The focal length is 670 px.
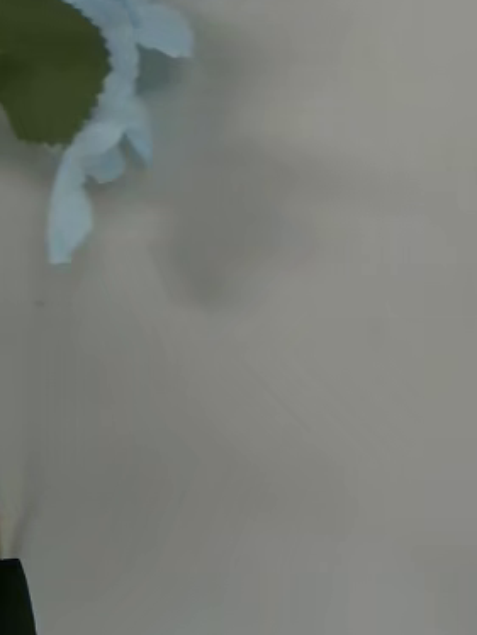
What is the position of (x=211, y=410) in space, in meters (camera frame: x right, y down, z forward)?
(-0.010, 0.035, 0.265)

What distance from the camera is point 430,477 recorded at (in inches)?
9.39

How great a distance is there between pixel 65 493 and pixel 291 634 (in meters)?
0.111

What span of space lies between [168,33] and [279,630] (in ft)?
0.758

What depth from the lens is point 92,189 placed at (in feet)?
0.859

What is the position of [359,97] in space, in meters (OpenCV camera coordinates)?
(0.040, -0.073, 0.215)

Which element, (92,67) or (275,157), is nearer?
(92,67)

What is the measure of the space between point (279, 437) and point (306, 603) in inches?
2.70

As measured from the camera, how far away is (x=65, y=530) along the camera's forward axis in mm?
308

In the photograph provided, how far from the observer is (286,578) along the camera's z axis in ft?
0.890

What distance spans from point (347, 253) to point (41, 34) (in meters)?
0.121

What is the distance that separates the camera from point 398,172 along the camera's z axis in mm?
216

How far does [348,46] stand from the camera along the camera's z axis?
0.695 ft

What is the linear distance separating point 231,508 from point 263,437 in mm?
35

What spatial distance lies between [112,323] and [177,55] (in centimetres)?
11.0

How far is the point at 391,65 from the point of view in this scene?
0.208m

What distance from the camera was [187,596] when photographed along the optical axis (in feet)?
0.957

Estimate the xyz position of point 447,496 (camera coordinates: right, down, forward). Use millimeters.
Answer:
(74, 63, 238)

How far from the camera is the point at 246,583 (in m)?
0.279

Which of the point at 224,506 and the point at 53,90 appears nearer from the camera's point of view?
the point at 53,90
